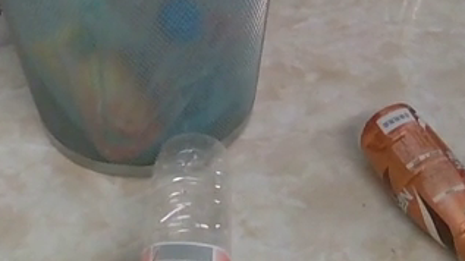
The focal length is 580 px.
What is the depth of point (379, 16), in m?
0.687
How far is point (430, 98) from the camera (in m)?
0.571
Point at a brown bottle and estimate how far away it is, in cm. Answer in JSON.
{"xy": [430, 185], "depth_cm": 42.5}
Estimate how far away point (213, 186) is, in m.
0.447
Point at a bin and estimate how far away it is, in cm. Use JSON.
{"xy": [126, 6], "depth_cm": 36.8}
